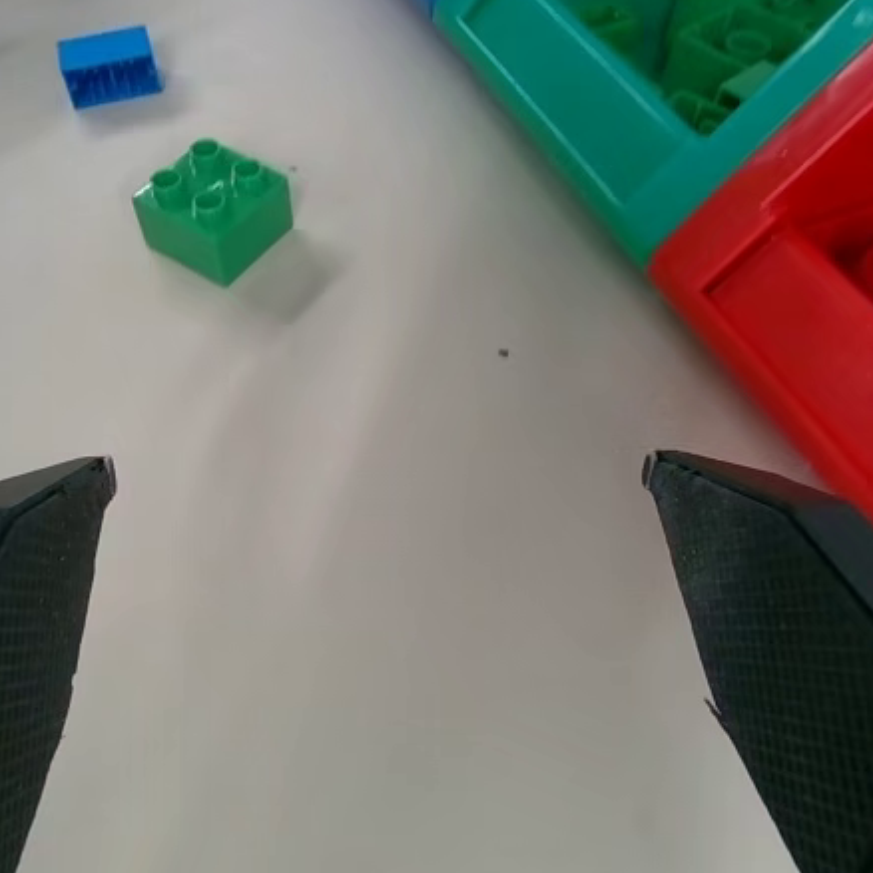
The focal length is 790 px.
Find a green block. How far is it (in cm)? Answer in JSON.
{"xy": [212, 210], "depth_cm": 21.2}
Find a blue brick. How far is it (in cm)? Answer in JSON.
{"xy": [106, 66], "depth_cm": 26.9}
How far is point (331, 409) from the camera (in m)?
0.211
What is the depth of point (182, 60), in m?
0.296
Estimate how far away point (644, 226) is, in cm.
19.1
